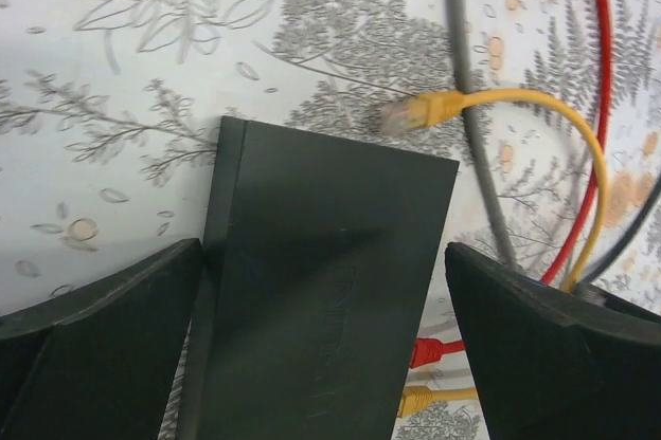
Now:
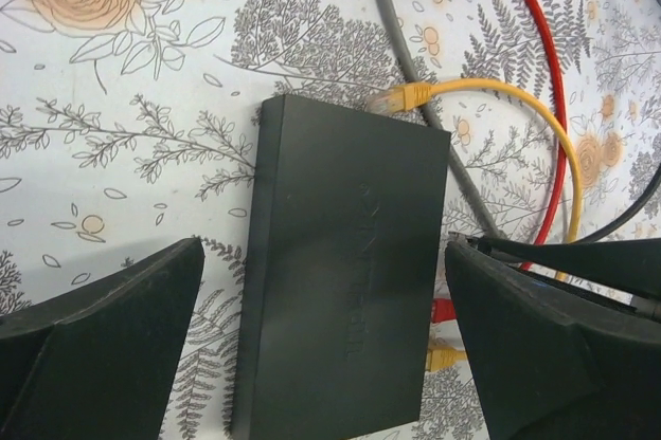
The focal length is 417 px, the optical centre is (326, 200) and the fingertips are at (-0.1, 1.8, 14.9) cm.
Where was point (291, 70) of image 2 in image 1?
[339, 69]
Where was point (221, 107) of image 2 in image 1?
[253, 105]
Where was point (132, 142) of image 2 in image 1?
[142, 136]
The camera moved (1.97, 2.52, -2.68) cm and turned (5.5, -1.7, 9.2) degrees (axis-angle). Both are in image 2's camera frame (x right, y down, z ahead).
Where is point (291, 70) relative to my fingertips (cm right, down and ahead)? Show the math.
Match in image 1: (339, 69)
Lens distortion: small
Without the rotation = (339, 69) rotated by (-5.5, 1.7, -9.2) degrees = (333, 110)
Parallax in x = 333 - 291 = 42 px
Pixels from centre = 333 - 326 = 7 px
Depth = (focal length * move right - pixels from centre * move ahead) / parallax = (417 * 1.97 - 7 * (-2.68)) / 42 = (821.49 - (-18.76)) / 42 = 840.25 / 42 = 20.0 cm
Right of the camera = (x - centre x) * depth / focal length = (291 - 326) * 20.0 / 417 = -1.7 cm
Down from the camera = (y - centre y) * depth / focal length = (70 - 200) * 20.0 / 417 = -6.2 cm
From the fingertips = (right, down, depth) - fingertips = (-1.7, -6.2, 20.0) - (-0.1, 1.8, 14.9) = (-1.6, -8.0, 5.1) cm
Between the fingers? no
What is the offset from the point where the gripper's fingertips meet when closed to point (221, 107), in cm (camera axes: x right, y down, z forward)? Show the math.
Match in image 1: (253, 105)
Lens distortion: small
Without the rotation = (253, 105) rotated by (-5.5, 1.7, -9.2) degrees = (256, 158)
Parallax in y = 158 - 107 = 51 px
Pixels from centre = 158 - 200 = -42 px
Depth = (focal length * move down - pixels from centre * move ahead) / parallax = (417 * 2.52 - (-42) * (-2.68)) / 51 = (1050.84 - 112.56) / 51 = 938.28 / 51 = 18.4 cm
Right of the camera = (x - centre x) * depth / focal length = (221 - 326) * 18.4 / 417 = -4.6 cm
Down from the camera = (y - centre y) * depth / focal length = (107 - 200) * 18.4 / 417 = -4.1 cm
From the fingertips = (right, down, depth) - fingertips = (-4.6, -4.1, 18.4) - (-0.1, 1.8, 14.9) = (-4.5, -5.9, 3.5) cm
Between the fingers? no
